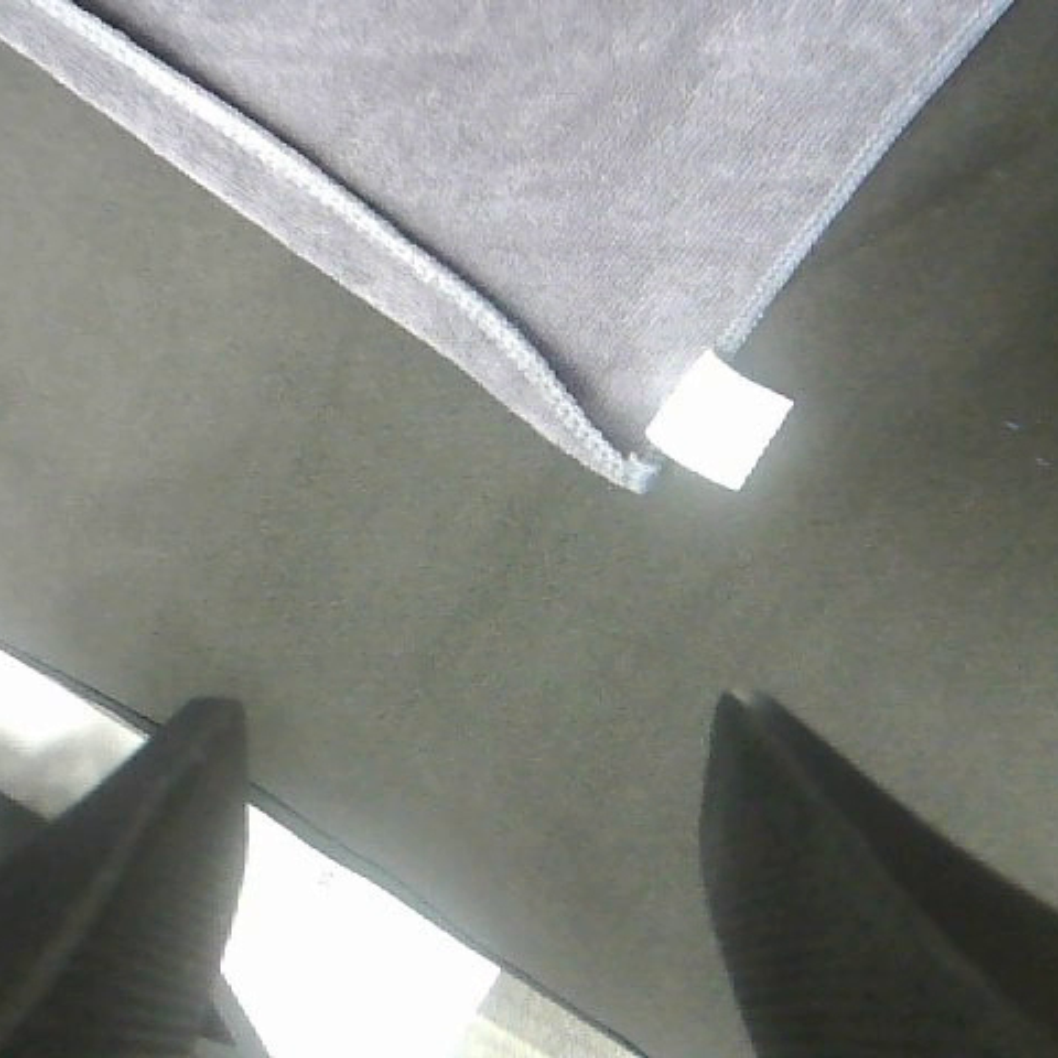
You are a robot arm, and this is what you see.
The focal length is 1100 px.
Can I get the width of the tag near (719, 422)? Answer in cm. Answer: 2.6
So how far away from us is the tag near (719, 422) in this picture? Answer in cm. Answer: 26.7
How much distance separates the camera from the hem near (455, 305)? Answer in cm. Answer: 27.3
